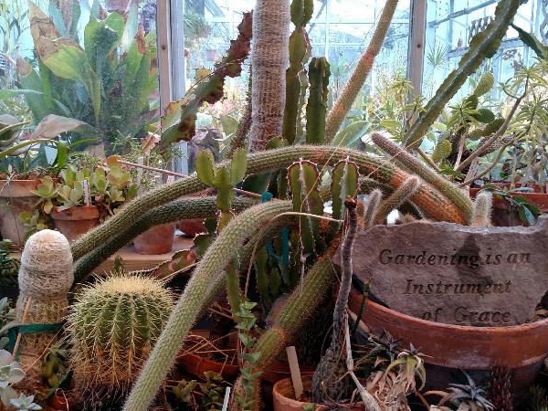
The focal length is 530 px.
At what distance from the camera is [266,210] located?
77cm

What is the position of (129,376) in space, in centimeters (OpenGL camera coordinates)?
(-20, -24, -74)

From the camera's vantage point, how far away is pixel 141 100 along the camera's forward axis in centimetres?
197

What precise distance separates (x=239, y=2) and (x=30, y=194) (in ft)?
3.49

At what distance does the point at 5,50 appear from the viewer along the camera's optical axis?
1.93 meters

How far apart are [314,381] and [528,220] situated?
0.49m

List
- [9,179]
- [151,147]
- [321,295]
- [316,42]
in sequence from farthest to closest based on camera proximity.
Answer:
[316,42] → [151,147] → [9,179] → [321,295]

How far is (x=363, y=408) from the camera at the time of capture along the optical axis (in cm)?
62

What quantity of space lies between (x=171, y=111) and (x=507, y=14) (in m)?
0.87

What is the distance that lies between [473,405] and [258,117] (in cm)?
63

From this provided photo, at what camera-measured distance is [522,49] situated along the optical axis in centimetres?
192

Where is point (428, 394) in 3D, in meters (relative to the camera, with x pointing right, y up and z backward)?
(0.19, -0.23, -0.65)

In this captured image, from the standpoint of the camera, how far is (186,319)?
2.10ft

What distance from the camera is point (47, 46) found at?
1.91 meters

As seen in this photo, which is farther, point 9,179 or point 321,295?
point 9,179

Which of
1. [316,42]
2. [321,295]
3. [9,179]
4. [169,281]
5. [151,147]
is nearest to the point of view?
[321,295]

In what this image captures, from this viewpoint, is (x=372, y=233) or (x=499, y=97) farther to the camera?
(x=499, y=97)

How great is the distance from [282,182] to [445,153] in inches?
17.4

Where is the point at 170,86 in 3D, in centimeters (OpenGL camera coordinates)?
(-38, 43, -191)

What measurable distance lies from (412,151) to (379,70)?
0.90m

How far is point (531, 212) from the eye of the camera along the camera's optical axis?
0.92 m

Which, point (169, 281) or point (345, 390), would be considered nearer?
point (345, 390)

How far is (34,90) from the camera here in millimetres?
1937
